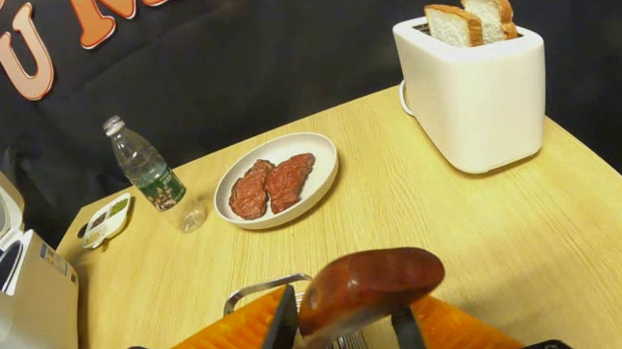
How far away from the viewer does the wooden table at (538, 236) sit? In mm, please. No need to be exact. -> From where the picture was taken, the wooden table at (538, 236) is about 234 millimetres away.
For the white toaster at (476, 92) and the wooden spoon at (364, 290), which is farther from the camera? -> Between the white toaster at (476, 92) and the wooden spoon at (364, 290), the object deeper in the scene is the white toaster.
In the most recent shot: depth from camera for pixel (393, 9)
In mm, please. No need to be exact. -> The z-distance from the camera to pixel (393, 9) is 518 millimetres.
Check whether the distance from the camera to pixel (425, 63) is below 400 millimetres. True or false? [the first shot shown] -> true
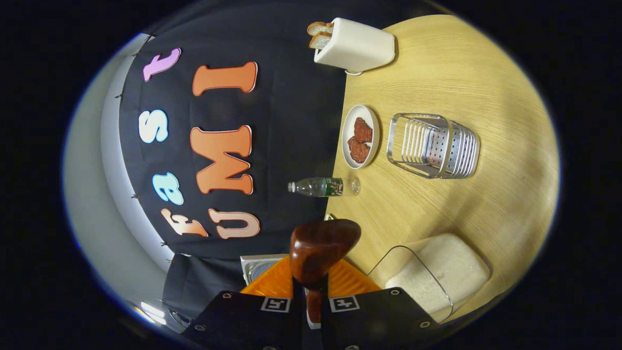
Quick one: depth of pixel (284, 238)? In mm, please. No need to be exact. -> The distance between the lens and pixel (284, 238) is 1087 millimetres.
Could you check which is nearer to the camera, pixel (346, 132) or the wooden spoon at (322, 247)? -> Pixel (346, 132) and the wooden spoon at (322, 247) differ in depth, and the closer of them is the wooden spoon at (322, 247).
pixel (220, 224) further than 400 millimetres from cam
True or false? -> true
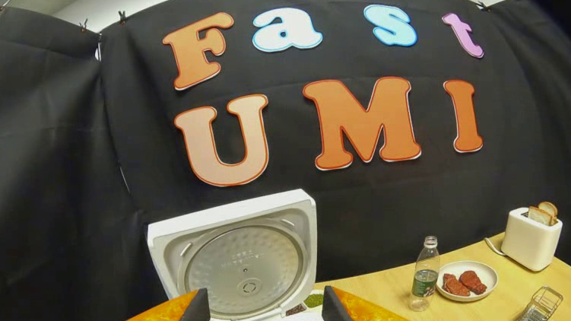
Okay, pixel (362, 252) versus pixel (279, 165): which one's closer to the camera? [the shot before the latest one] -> For pixel (362, 252) versus pixel (279, 165), closer to the camera is pixel (362, 252).
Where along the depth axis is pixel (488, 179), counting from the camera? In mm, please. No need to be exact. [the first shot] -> The distance between the lens and pixel (488, 179) is 319 millimetres.
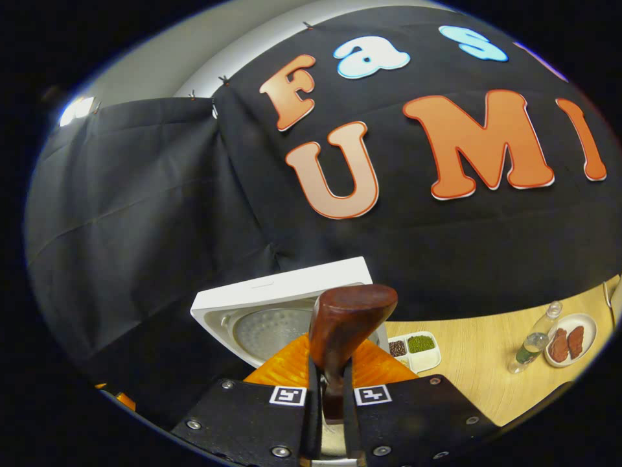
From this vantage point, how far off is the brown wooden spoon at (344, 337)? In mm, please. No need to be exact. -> The depth of the brown wooden spoon at (344, 337) is 77 millimetres.
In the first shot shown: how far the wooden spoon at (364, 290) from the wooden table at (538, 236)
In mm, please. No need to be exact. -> Straight-line distance, the wooden spoon at (364, 290) to the wooden table at (538, 236): 253 millimetres.
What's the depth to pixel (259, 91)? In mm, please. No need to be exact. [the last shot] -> Along the camera's viewing axis, pixel (259, 91) is 633 millimetres out.
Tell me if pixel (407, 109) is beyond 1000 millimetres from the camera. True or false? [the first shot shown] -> false
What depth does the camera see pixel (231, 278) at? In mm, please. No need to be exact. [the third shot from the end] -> The estimated depth of pixel (231, 278) from the camera is 1057 millimetres.
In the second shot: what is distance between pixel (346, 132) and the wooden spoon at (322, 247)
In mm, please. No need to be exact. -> The wooden spoon at (322, 247) lies at a distance from pixel (346, 132) of about 540 millimetres.
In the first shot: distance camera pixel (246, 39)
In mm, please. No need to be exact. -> The distance from the camera to pixel (246, 39) is 562 millimetres.
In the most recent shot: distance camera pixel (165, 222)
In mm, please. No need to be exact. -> The distance between the camera and pixel (165, 222) comes out to 730 millimetres.
